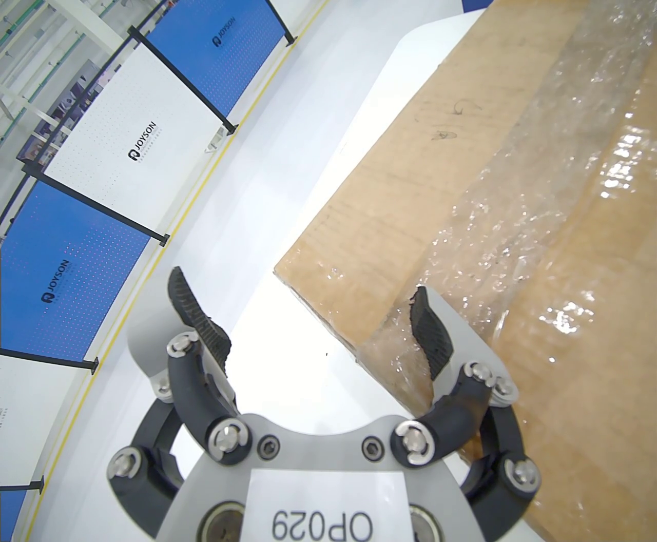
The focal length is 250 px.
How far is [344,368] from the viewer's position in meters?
0.293

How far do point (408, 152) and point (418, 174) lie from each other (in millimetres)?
22

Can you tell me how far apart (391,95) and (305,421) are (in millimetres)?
563

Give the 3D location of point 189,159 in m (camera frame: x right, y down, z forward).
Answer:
(-1.312, -1.189, 2.428)

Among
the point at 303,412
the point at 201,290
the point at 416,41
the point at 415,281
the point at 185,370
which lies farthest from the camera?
the point at 201,290

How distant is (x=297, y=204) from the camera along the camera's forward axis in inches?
60.43

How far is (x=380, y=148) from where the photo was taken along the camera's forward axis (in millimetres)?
180

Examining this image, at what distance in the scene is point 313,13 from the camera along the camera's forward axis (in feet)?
9.398

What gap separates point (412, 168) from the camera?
0.158 m

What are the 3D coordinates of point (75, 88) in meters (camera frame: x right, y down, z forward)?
(-7.045, -5.461, 6.311)

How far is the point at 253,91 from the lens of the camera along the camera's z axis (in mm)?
2649

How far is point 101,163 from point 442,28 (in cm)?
258.6

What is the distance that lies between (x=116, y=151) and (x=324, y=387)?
270.8cm

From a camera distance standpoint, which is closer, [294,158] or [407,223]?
[407,223]

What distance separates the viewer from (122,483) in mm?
67

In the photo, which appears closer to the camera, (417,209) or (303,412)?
(417,209)

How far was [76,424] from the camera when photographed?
1985 mm

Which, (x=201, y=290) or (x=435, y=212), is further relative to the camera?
(x=201, y=290)

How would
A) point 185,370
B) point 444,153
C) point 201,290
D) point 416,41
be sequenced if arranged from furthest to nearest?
point 201,290
point 416,41
point 444,153
point 185,370

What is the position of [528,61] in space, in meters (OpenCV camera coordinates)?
(0.138, -0.142, 0.144)

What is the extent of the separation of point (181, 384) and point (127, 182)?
2.788 meters

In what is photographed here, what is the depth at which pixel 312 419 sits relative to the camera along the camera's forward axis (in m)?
0.288

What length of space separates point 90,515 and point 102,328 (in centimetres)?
147.6
